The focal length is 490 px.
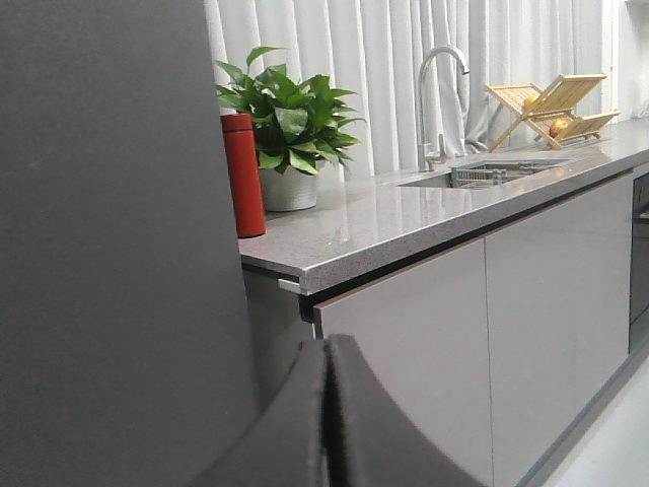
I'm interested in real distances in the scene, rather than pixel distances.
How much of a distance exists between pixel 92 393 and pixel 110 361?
0.121 feet

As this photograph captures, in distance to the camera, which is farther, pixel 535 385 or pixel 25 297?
pixel 535 385

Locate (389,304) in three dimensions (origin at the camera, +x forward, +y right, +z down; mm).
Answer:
(844, 104, 122)

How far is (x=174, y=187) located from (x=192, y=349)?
21.5cm

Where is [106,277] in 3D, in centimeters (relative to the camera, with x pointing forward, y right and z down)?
(55.8, -24.8, 5.0)

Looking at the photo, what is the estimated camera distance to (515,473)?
1.26 meters

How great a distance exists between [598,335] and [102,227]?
163.3 cm

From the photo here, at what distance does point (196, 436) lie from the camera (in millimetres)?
673

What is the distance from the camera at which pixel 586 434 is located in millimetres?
1723

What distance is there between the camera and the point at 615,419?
5.867 feet

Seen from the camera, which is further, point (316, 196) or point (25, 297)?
point (316, 196)

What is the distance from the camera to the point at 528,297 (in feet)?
4.00

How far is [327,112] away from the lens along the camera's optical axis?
3.660 ft

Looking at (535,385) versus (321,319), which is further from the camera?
(535,385)

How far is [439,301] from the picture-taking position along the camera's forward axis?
95.5cm

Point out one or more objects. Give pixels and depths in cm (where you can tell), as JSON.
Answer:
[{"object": "potted plant", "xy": [288, 122], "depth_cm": 102.9}, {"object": "wooden rack", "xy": [553, 101]}, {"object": "red bottle", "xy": [243, 174], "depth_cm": 90.3}, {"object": "grey counter", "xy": [406, 222]}, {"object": "tap", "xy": [422, 107]}]

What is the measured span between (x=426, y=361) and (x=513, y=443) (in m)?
0.49

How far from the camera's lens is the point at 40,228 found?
1.646 ft
